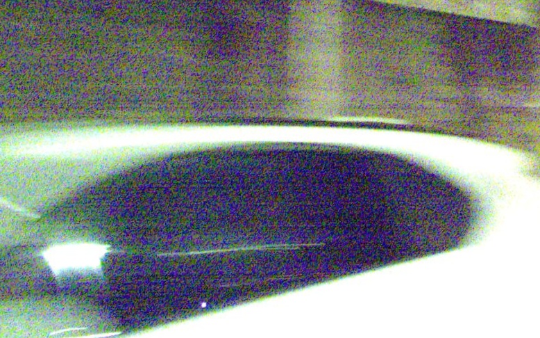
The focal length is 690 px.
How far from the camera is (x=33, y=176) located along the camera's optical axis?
1.77 meters

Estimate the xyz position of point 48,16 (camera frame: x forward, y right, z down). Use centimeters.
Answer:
(542, -165, -111)

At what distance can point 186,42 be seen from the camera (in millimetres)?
6021

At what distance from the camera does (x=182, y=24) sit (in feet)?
19.6

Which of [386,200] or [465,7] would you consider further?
[465,7]

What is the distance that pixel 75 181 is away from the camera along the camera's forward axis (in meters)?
1.89

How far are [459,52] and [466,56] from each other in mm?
148

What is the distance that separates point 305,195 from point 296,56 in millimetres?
3652

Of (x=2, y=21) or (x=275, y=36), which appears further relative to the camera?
(x=275, y=36)

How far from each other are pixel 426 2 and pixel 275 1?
215cm

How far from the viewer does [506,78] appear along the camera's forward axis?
8.26 meters

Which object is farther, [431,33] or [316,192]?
[431,33]

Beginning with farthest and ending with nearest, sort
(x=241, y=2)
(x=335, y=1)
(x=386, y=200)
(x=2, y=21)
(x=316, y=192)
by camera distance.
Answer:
(x=335, y=1), (x=241, y=2), (x=2, y=21), (x=386, y=200), (x=316, y=192)

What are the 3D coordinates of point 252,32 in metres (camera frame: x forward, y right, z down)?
(6.34, -0.14, -1.20)

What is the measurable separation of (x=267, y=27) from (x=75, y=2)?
172 centimetres

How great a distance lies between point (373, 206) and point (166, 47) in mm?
2857

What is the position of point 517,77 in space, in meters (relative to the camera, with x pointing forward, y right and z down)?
(8.38, 3.14, -1.11)

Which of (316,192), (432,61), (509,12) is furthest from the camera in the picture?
(509,12)

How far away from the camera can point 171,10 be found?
234 inches

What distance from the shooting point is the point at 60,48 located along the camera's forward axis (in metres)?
5.51

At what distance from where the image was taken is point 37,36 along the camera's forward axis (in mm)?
5397

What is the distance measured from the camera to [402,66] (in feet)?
24.1

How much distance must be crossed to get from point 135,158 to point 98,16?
3.95 meters
